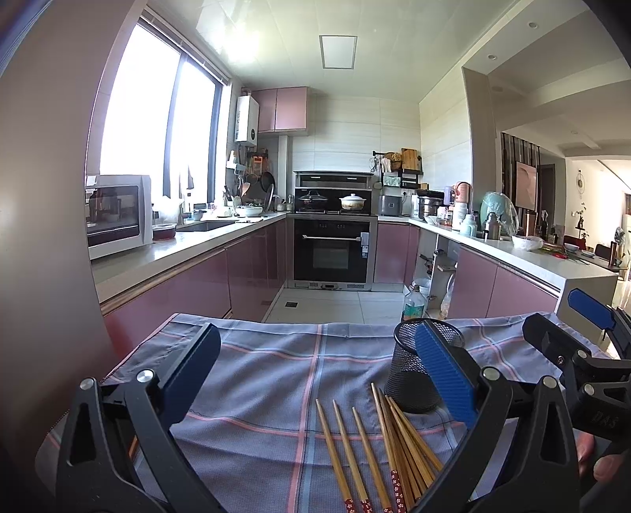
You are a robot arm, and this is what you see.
**Question:** Please tell me the depth of point (326, 173) as seen from the camera. Round it. Tell me briefly.
**Answer:** It's about 2.7 metres away.

**Question:** Please tell me the depth of point (449, 215) as seen from the camera. Round it. Tell me briefly.
**Answer:** It's about 1.8 metres away.

**Question:** Please tell me the depth of point (315, 59) as seen from the camera. Round it. Tell me briefly.
**Answer:** It's about 1.7 metres away.

**Question:** Please tell me the depth of point (272, 253) as seen from the camera. Round it. Tell me briefly.
**Answer:** It's about 2.0 metres away.

**Question:** Please tell me the depth of point (277, 276) as seen from the camera. Round it. Tell me briefly.
**Answer:** It's about 2.2 metres away.

**Question:** Please tell me the depth of point (195, 214) as seen from the camera. Round it. Tell me briefly.
**Answer:** It's about 1.6 metres away.

**Question:** how far is point (277, 276) from point (449, 215) in real life
Round it. Tell me briefly.
**Answer:** 1.6 metres or so.

**Question:** Please estimate how far point (326, 173) lies from point (315, 59). Round it. Tell me briefly.
**Answer:** The distance is about 1.3 metres.

